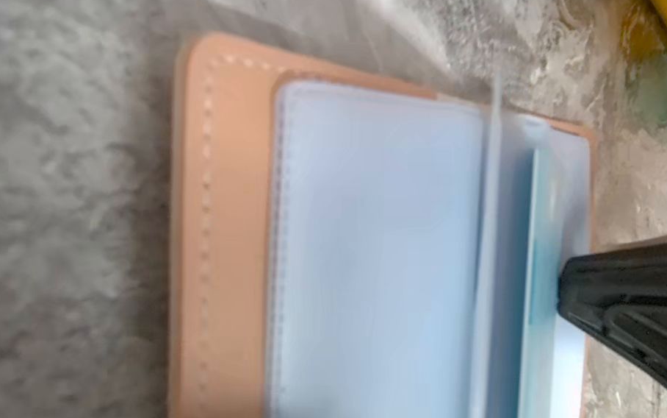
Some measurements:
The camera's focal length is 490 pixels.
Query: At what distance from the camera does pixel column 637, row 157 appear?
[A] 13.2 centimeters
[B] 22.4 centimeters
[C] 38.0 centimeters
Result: [B]
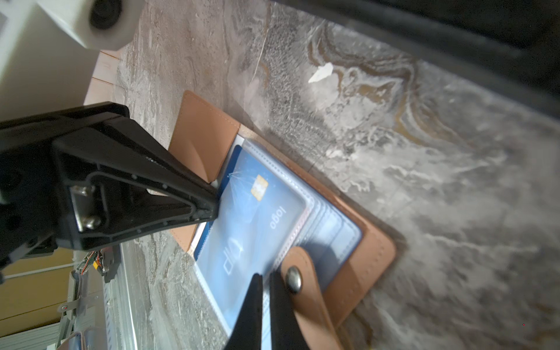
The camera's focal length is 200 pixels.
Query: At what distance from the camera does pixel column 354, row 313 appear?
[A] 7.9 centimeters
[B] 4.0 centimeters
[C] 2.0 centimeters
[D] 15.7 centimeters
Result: [A]
